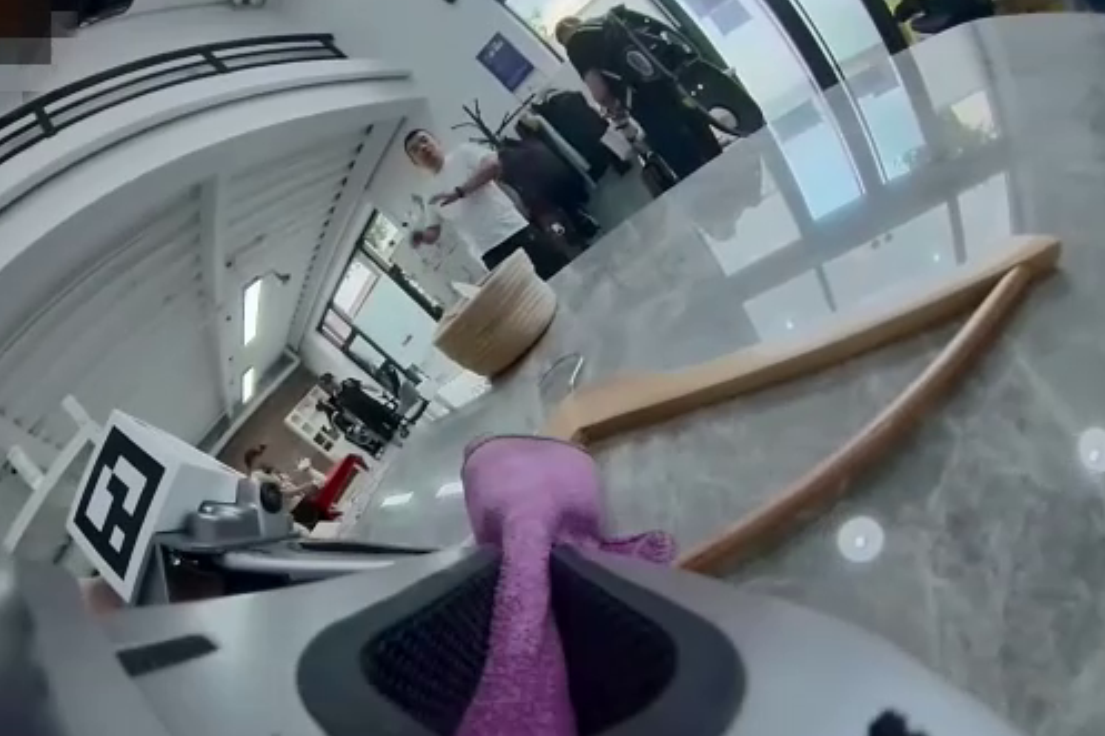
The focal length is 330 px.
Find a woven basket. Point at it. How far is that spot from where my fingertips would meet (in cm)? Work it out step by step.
Where the fingertips would meet: at (506, 540), depth ≈ 10.7 cm
Woven basket: at (503, 321), depth ≈ 39.9 cm
Forward = object depth - fingertip depth = 39.9 - 10.7 = 29.2 cm
Right of the fingertips ≈ -2.2 cm
Down from the fingertips ≈ -12.7 cm
Straight-line distance = √(forward² + right² + down²) = √(29.2² + (-2.2)² + (-12.7)²) = 31.9 cm
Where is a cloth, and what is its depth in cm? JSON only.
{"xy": [532, 490], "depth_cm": 12.0}
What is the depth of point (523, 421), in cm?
29.9
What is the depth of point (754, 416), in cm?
13.3
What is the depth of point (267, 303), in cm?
365.4
